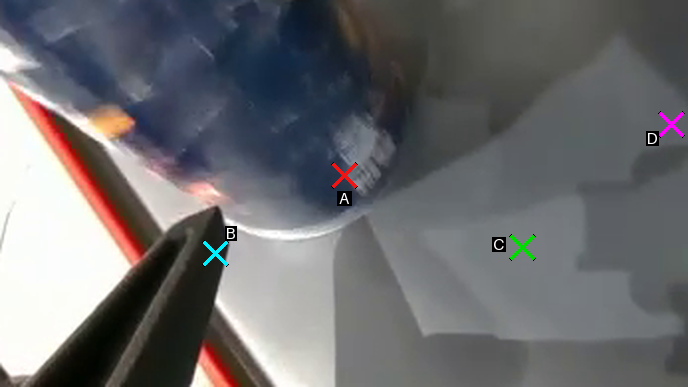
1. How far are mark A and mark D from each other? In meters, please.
Approximately 0.106 m.
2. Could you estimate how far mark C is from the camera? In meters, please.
Approximately 0.191 m.
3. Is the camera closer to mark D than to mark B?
No.
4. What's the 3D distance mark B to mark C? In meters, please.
Approximately 0.104 m.
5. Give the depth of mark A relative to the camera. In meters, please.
Approximately 0.166 m.
